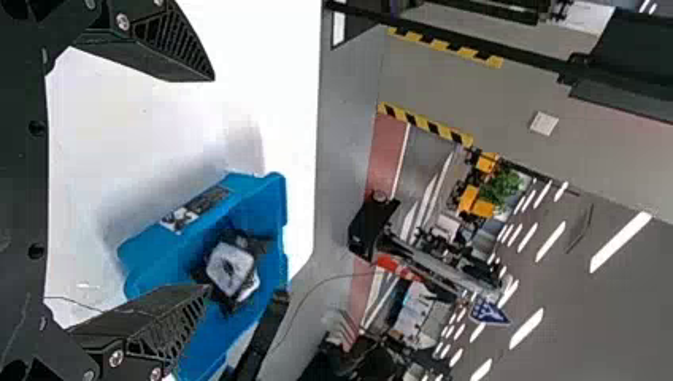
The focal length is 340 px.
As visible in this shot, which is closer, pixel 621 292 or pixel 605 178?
pixel 605 178

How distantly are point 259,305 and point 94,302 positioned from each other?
30.6 centimetres

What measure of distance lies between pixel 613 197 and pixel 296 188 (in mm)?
2350

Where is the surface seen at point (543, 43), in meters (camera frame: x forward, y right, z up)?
(2.177, 1.322, 0.933)

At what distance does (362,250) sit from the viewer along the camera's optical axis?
3561 millimetres

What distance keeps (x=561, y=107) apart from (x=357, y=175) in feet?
5.312

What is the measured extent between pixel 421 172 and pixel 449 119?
9.230 feet

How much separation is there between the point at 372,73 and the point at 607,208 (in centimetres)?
490.3

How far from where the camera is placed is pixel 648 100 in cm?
127.3

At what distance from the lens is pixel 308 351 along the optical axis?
14.109 ft

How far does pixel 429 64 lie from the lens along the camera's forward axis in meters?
2.368

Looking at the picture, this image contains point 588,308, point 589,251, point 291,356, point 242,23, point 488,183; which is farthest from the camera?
point 488,183

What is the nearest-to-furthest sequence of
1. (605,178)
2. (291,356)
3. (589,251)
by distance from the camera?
(605,178) → (291,356) → (589,251)

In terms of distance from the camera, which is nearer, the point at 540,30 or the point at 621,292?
the point at 540,30

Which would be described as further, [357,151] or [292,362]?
[292,362]

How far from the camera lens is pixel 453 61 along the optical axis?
2262 mm

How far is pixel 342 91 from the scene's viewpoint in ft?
7.309

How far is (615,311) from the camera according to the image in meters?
3.823

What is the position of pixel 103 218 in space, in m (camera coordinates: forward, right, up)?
(0.359, -0.246, -0.031)

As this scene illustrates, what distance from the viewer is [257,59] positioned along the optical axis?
17.67 inches

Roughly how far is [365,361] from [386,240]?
184.4cm

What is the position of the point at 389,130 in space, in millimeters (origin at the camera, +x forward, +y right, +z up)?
(3293, 505, 558)

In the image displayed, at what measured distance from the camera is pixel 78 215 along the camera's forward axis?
1.100 ft
